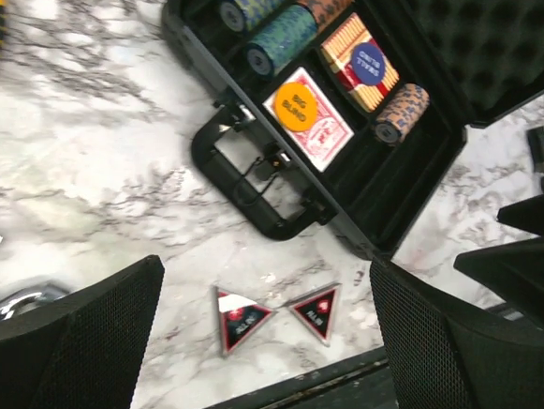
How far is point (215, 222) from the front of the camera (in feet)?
1.161

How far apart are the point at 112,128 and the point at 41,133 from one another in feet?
0.173

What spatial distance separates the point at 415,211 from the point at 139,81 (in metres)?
0.313

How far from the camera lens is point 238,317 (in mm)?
351

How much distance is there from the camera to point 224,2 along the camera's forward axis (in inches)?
13.16

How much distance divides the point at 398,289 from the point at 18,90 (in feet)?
1.038

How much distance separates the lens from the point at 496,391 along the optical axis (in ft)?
0.200

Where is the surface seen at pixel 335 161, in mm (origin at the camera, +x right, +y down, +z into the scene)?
(67, -45, 388)

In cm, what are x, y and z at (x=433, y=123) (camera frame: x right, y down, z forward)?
(20.4, -10.2, 46.1)

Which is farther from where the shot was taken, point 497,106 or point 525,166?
point 525,166

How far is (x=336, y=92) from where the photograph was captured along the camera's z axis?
1.350ft

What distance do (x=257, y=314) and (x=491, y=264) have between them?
21.3 centimetres

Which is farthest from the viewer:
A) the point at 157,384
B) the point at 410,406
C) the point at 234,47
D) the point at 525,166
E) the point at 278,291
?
the point at 525,166

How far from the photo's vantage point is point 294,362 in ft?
1.258

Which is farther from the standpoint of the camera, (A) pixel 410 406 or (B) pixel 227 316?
(B) pixel 227 316

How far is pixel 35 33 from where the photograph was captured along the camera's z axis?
0.976 ft

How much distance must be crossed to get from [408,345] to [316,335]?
30.5 centimetres

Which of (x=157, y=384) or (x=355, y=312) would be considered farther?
(x=355, y=312)

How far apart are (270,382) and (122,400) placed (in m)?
0.289

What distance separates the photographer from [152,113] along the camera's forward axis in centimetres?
33.4

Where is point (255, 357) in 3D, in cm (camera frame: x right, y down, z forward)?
(-1.7, 15.4, 36.4)

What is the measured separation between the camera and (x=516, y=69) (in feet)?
1.393

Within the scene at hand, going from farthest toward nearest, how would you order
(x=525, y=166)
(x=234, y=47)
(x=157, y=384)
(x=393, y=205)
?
(x=525, y=166) → (x=393, y=205) → (x=234, y=47) → (x=157, y=384)
